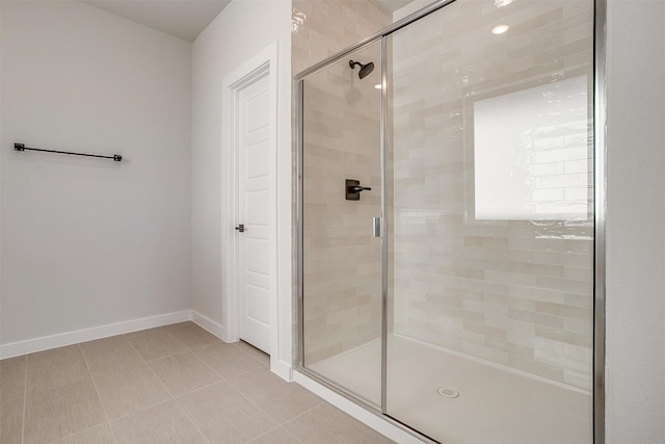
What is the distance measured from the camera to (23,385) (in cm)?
194

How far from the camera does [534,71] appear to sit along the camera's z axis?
1933 mm

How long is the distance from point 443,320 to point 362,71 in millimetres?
1827

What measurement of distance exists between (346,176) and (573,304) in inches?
59.8

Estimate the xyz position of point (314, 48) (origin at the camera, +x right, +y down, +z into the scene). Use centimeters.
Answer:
(-12, -113, 211)

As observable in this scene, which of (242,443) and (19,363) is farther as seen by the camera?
(19,363)

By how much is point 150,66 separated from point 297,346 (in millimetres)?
2787

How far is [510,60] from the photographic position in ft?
6.64

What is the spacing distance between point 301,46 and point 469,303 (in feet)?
6.69

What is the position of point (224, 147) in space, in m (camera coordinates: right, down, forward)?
(-0.89, -0.62, 2.71)

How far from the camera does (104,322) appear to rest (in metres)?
2.75

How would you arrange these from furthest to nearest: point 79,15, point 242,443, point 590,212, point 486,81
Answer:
1. point 79,15
2. point 486,81
3. point 590,212
4. point 242,443

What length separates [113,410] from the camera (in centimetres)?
170

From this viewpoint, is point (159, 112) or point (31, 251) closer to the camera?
point (31, 251)

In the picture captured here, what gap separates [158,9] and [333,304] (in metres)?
2.77

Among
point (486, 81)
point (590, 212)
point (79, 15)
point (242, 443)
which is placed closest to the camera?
point (242, 443)

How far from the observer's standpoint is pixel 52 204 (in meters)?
2.51

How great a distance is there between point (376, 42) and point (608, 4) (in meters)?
1.10

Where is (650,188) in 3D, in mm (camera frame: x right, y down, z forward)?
(762, -80, 778)

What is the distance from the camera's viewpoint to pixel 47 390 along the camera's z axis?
1.89 m

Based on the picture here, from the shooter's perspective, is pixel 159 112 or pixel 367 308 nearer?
pixel 367 308

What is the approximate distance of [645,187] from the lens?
0.79 m

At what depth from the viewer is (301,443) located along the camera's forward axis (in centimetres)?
145
